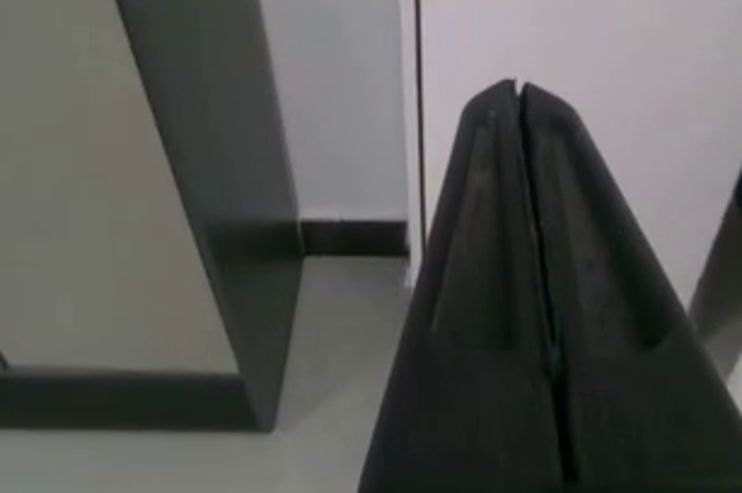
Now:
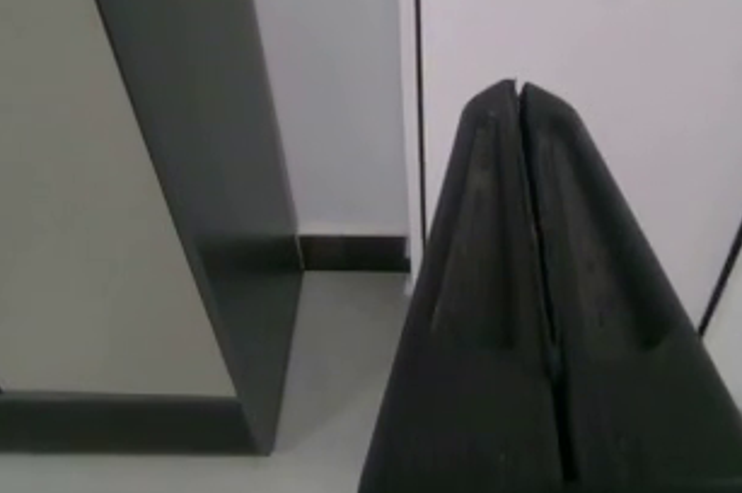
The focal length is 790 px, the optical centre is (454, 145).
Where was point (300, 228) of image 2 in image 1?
[302, 213]
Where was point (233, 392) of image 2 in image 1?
[236, 369]
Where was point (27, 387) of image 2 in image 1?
[35, 364]
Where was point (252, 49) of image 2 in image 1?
[256, 34]
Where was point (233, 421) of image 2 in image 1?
[235, 398]
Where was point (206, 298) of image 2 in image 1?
[211, 274]
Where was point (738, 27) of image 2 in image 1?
[724, 5]
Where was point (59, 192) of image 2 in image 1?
[69, 167]
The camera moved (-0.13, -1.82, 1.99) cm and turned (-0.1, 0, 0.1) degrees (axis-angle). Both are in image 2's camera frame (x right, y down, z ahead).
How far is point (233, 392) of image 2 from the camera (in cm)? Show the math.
Same point in image 1: (236, 369)
Lens distortion: small
Corrected for the turn = (236, 369) rotated by (0.1, 0, -0.1) degrees = (236, 368)
Disparity in y = 368 - 392 = -24 px
Pixels from centre = 368 - 145 = 223 px
Depth = (focal length * move down - pixels from centre * move ahead) / disparity = (790 * (-1.82) - 223 * 1.99) / (-24) = (-1437.8 - 443.77) / (-24) = -1881.57 / (-24) = 78.4 cm
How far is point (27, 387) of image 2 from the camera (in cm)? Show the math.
Same point in image 1: (35, 364)
Lens distortion: small
Corrected for the turn = (35, 364) rotated by (0.1, 0, -0.1) degrees = (36, 363)
Disparity in y = 363 - 387 = -24 px
Pixels from centre = 363 - 145 = 218 px
Depth = (focal length * move down - pixels from centre * move ahead) / disparity = (790 * (-1.82) - 218 * 1.99) / (-24) = (-1437.8 - 433.82) / (-24) = -1871.62 / (-24) = 78.0 cm
